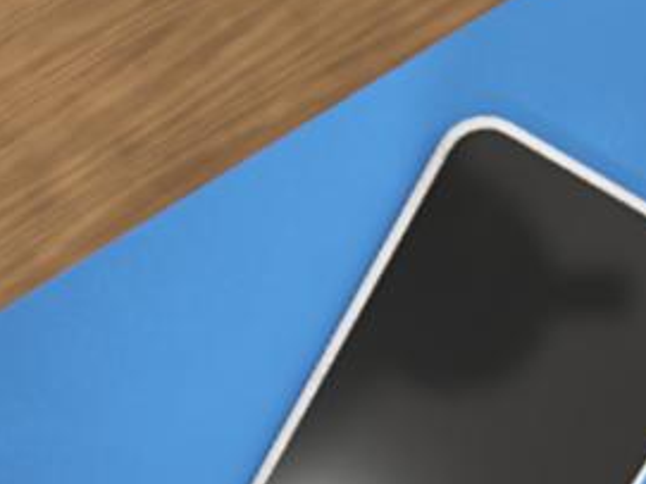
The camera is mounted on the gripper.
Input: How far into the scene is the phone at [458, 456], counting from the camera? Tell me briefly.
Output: Looks like 0.214 m.
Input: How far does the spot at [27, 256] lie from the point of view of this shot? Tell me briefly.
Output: 1.220 m.
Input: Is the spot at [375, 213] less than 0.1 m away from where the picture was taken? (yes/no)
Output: No.
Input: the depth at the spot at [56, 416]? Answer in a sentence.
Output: The depth is 0.232 m.
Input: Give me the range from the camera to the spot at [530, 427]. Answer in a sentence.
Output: The depth is 0.211 m.
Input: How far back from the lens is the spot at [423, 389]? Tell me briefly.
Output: Maybe 0.212 m.
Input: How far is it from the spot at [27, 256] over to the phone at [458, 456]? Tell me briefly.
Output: Around 1.071 m, point to point.
